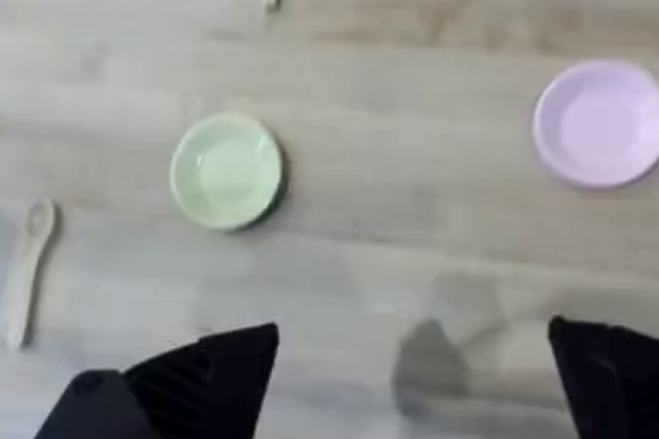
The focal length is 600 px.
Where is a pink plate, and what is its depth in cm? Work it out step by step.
Pixel: (602, 121)
Edge pixels: (602, 60), (602, 186)
Apparent span = 186 - 60 = 126 px
Actual span ≈ 7.7 cm
Depth = focal length × actual span / apparent span = 600 × 7.7 / 126 = 36.7 cm
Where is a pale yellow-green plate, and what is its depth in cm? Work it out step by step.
Pixel: (226, 163)
Edge pixels: (226, 114), (226, 230)
Apparent span = 230 - 114 = 116 px
Actual span ≈ 7.9 cm
Depth = focal length × actual span / apparent span = 600 × 7.9 / 116 = 40.9 cm
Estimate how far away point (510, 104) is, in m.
0.38
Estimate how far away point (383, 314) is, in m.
0.38
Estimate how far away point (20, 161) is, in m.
0.44
